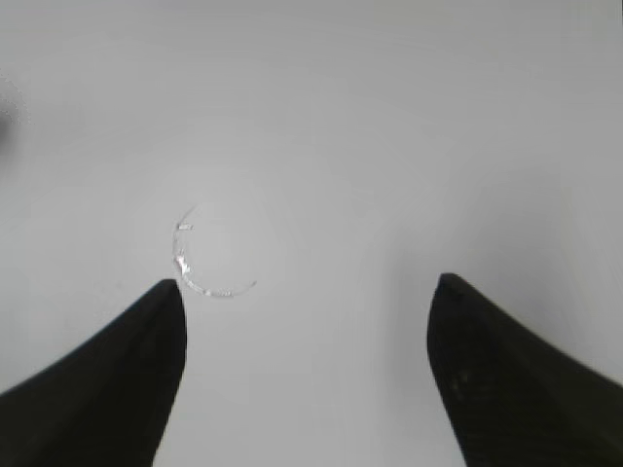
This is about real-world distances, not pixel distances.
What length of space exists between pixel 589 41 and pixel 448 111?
0.13m

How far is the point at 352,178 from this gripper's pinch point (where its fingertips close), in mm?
281

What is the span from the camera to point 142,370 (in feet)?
0.30

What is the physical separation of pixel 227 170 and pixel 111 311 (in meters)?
0.15

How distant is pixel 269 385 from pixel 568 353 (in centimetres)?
24.1

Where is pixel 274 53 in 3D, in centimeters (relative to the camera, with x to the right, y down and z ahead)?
(-3.2, -13.7, 40.2)

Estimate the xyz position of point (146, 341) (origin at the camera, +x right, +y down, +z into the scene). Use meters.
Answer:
(-0.033, 0.025, 0.094)

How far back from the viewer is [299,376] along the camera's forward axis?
391 mm

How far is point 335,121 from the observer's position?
1.304 feet

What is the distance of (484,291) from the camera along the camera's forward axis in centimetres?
38.7

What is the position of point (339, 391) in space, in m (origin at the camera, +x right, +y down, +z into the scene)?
(0.021, 0.143, 0.389)

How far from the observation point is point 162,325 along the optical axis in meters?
0.10

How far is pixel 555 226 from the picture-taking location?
0.39 m

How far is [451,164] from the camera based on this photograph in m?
0.39

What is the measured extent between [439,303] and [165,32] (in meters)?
0.38

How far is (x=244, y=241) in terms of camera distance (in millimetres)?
397

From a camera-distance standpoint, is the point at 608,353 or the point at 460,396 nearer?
the point at 460,396

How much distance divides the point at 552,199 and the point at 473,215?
0.06m

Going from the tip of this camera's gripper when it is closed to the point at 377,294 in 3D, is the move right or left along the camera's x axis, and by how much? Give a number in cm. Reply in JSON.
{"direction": "right", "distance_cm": 5.3}

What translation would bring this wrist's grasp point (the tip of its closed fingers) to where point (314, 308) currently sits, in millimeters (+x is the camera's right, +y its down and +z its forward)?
(2, 51, 271)

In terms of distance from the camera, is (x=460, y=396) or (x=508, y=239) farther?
(x=508, y=239)

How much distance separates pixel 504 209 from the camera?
388 mm

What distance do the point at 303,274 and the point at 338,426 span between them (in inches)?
4.92

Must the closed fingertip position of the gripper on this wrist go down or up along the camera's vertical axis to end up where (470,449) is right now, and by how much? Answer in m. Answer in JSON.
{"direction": "down", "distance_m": 0.022}

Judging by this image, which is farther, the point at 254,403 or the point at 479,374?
the point at 254,403
